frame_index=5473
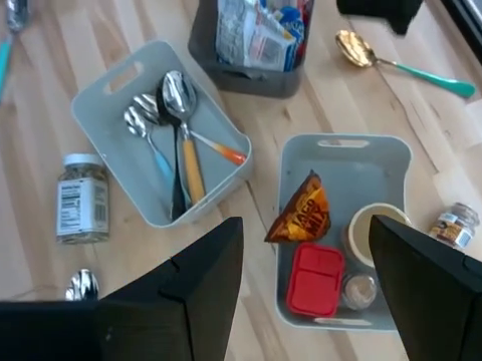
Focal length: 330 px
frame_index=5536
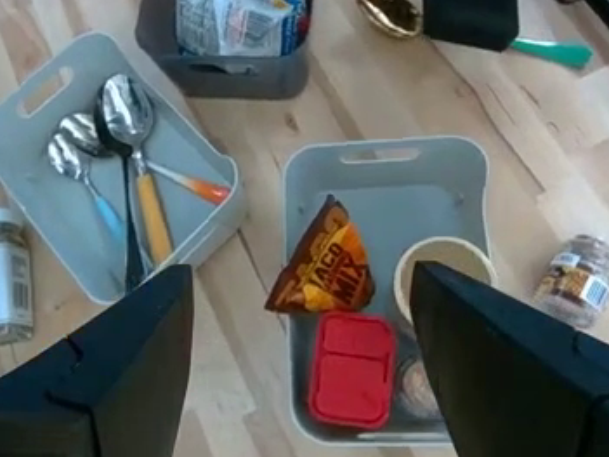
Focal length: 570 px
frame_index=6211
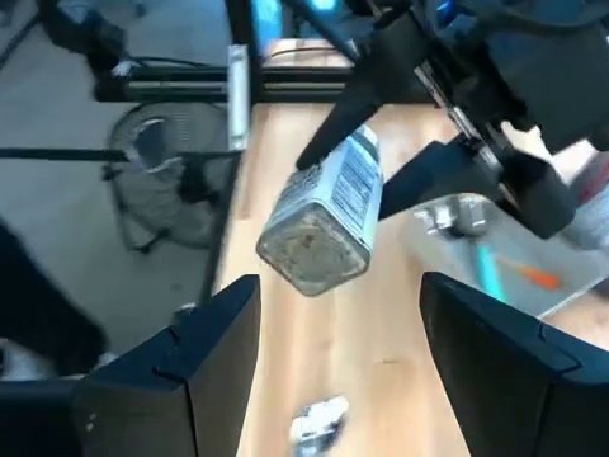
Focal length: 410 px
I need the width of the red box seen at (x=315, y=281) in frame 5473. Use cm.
It's about 5.0 centimetres across.
